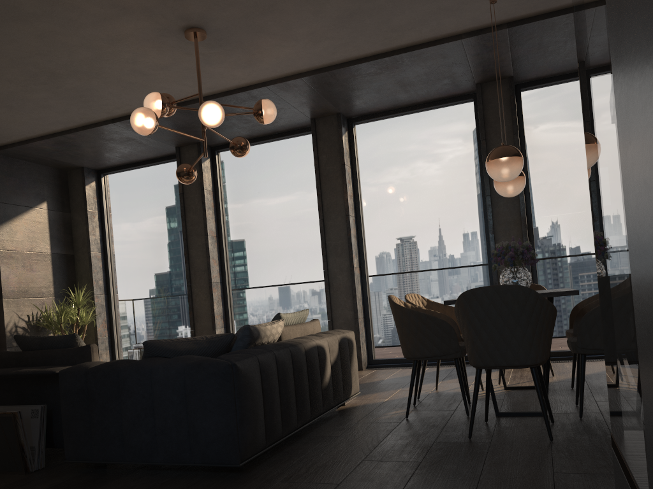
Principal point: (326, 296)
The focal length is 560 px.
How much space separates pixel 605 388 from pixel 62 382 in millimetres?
3726

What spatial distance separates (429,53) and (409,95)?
1.06m

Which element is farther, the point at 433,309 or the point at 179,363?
the point at 433,309

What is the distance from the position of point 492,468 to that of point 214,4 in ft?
12.0

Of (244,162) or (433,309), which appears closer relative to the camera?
(433,309)

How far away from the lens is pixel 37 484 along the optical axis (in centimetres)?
295

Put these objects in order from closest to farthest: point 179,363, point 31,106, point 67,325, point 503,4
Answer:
1. point 179,363
2. point 503,4
3. point 31,106
4. point 67,325

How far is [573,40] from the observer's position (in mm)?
5122

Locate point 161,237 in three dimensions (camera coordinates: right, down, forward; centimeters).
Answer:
(-228, -81, 780)

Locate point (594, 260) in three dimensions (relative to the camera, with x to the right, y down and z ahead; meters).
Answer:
(2.81, -0.38, 5.89)

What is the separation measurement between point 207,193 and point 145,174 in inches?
48.6

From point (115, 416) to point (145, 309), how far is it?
519 centimetres

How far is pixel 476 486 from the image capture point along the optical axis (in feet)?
7.72

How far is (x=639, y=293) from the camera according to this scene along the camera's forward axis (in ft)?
1.65

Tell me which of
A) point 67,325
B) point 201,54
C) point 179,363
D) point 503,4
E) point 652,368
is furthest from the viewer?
point 67,325

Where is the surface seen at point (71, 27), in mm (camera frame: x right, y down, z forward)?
(-1924, -2030, 4253)

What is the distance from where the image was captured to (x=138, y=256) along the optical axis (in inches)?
313

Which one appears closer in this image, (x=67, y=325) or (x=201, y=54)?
(x=201, y=54)

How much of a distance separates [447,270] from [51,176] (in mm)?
5506

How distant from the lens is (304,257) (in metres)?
7.06

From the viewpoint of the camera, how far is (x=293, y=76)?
5474mm

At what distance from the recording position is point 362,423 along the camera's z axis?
3.74 m

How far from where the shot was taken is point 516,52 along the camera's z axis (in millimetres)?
5280
